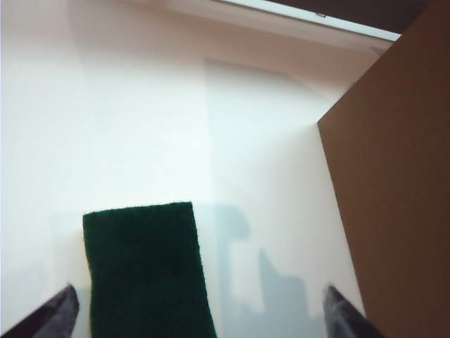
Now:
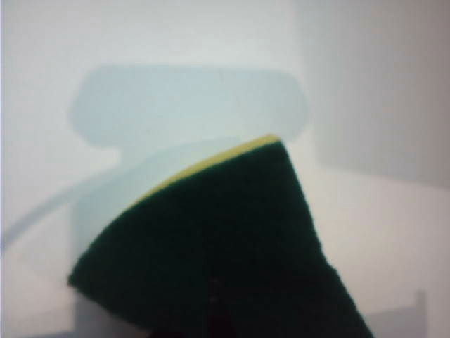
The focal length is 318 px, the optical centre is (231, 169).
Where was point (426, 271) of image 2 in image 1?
out of view
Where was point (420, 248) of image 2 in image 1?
out of view
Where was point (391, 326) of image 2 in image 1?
out of view
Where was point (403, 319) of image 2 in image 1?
out of view
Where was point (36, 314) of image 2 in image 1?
out of view
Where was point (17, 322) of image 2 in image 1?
out of view
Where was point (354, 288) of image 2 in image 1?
out of view
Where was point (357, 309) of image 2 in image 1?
out of view
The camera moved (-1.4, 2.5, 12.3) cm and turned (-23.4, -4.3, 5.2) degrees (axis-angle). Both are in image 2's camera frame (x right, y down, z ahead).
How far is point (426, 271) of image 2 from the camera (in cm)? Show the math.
Match in image 1: out of view, so can't triangulate
Depth by eye: about 13.1 cm
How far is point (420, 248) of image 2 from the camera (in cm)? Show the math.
Match in image 1: out of view, so can't triangulate
Depth by eye: about 13.2 cm
